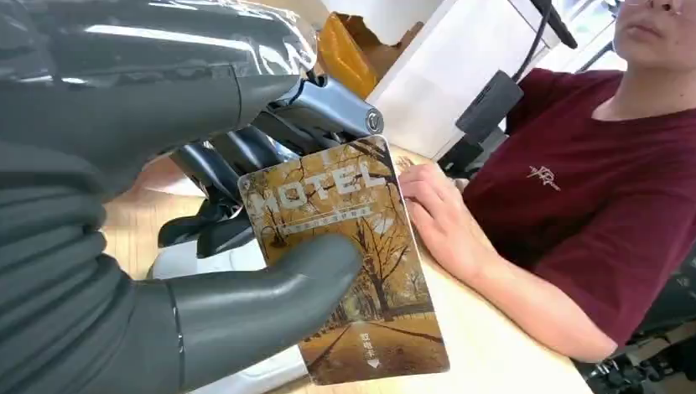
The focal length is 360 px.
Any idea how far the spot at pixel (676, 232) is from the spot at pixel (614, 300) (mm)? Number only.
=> 109
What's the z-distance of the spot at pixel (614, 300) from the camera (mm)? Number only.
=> 384
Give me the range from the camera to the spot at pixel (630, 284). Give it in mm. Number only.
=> 385
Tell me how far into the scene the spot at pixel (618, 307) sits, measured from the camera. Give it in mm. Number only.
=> 382
